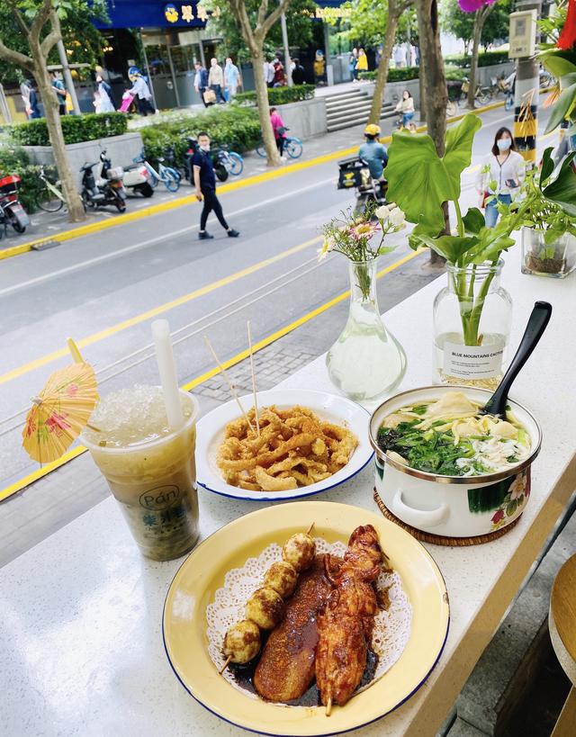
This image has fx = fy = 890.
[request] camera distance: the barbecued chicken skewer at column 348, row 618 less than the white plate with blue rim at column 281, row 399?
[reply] Yes
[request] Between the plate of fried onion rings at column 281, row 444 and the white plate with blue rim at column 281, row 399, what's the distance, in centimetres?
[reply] 10.5 centimetres
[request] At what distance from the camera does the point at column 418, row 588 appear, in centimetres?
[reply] 71.0 centimetres
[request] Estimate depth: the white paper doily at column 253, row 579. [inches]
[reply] 29.7 inches
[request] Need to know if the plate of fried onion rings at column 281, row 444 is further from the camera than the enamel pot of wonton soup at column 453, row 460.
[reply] Yes
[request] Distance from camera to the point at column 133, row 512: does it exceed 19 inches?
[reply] Yes
